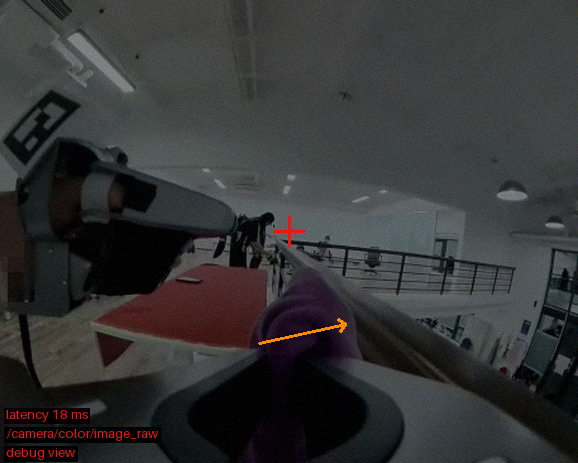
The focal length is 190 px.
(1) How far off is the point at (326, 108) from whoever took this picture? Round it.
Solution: About 2.9 m.
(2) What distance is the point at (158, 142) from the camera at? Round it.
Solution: About 2.8 m.
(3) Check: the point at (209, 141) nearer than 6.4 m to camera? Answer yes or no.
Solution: Yes.
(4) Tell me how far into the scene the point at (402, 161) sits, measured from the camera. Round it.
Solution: About 3.2 m.
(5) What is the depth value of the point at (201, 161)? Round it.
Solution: About 2.9 m.
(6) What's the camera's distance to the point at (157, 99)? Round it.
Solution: About 2.6 m.
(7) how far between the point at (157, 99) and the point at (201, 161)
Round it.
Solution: About 1.4 m.
